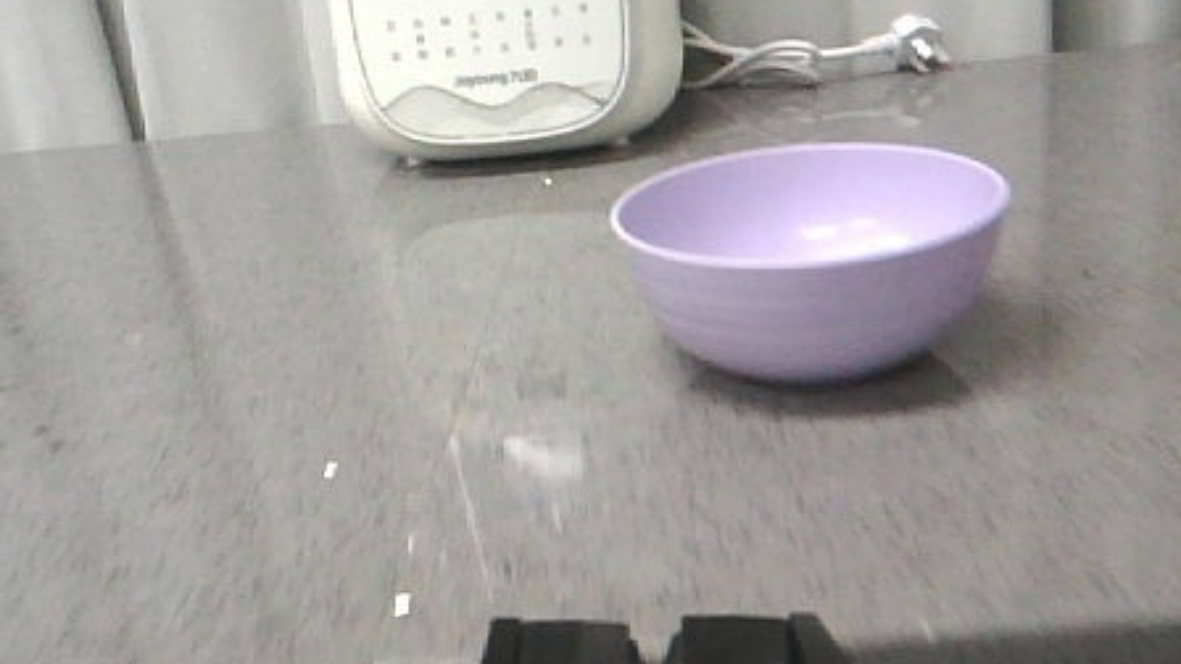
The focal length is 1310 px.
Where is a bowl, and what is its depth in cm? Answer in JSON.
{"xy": [786, 225], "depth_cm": 50.8}
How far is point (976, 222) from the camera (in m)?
0.41
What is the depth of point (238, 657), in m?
0.34
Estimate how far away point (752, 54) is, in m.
0.87
